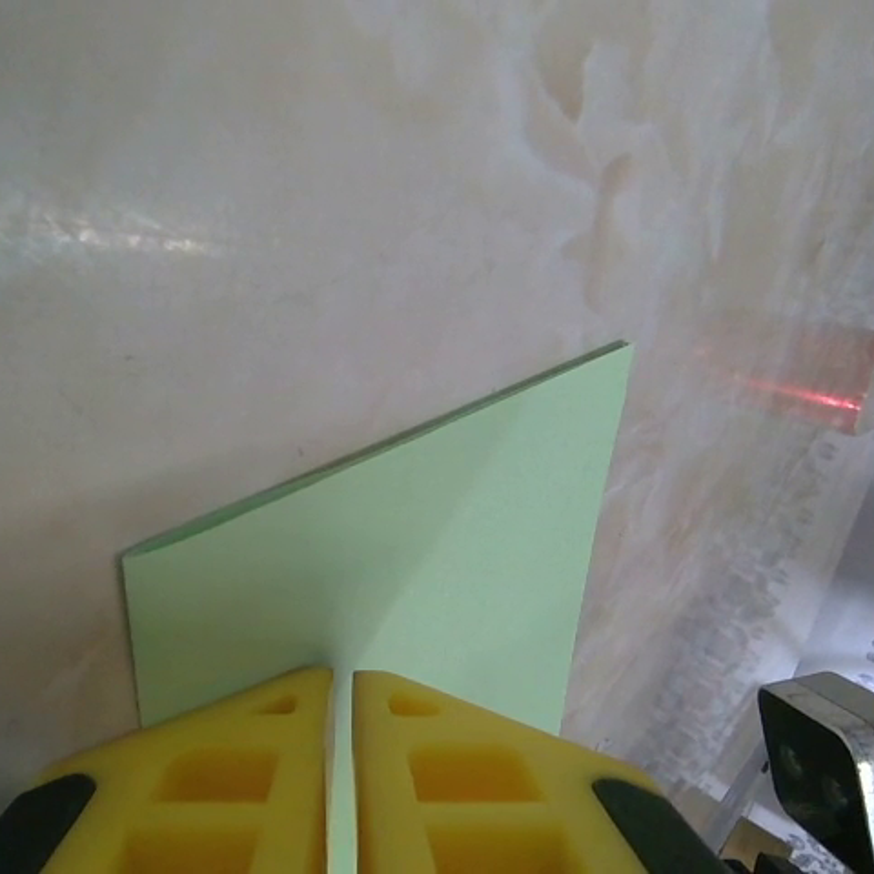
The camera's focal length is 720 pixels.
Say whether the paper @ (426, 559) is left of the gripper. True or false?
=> false
